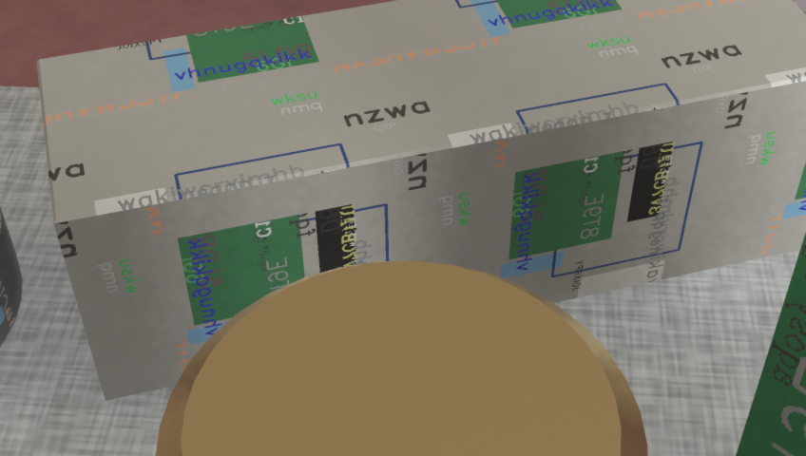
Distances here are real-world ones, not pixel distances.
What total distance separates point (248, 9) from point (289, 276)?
168.0cm

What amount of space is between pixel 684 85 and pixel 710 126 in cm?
1.3

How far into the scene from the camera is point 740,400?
1.047 feet

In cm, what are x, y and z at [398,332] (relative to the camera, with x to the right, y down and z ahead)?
(-0.1, 1.5, 17.3)

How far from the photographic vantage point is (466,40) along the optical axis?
1.054ft

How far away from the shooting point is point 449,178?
0.30 metres

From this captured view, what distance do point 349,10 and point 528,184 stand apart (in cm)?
7.1

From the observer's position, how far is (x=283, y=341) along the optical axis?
172 millimetres

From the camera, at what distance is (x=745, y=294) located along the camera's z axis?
13.61 inches

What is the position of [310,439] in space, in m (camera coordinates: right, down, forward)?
(-0.012, 0.028, 0.160)

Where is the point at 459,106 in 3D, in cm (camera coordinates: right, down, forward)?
(1.4, -3.0, 30.2)

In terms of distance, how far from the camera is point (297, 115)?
0.983ft

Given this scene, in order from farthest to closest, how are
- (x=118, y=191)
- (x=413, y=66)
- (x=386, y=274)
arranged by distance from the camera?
1. (x=413, y=66)
2. (x=118, y=191)
3. (x=386, y=274)

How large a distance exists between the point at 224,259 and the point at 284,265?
16 millimetres

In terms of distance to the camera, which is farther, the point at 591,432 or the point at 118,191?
the point at 118,191

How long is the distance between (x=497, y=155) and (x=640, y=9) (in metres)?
0.07

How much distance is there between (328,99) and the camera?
0.30m

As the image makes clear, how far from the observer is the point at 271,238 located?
0.30 metres

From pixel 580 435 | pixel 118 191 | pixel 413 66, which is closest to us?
pixel 580 435

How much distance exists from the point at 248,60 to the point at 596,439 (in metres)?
0.18

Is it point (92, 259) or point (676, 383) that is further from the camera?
point (676, 383)

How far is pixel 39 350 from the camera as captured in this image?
33.3cm

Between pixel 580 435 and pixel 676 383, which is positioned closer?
pixel 580 435
